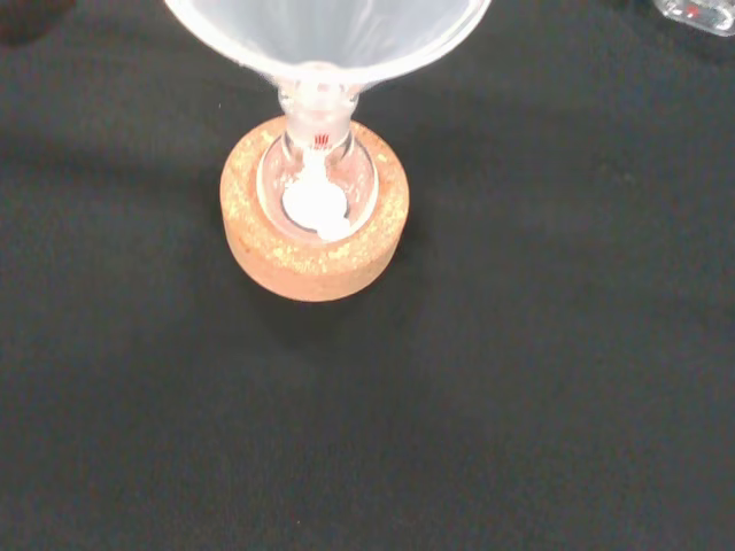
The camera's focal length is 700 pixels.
Distance of the surface at (206, 83) relative to the flask near (316, 195)? Round it.

0.10 m

Find the distance between the surface at (598, 226) and the surface at (389, 152). Round it.

0.11 m

For this image, is the camera closer to the flask near (316, 195) or not, when compared with the surface at (206, 83)? Reply YES or NO.

YES

Say the depth of the surface at (503, 502). Round it.

0.28 m

0.7 m — is the surface at (31, 127) closer than that to the camera? Reply YES or NO.

YES

Does the surface at (443, 178) lie beyond 0.5 m of the camera? Reply YES or NO.

NO

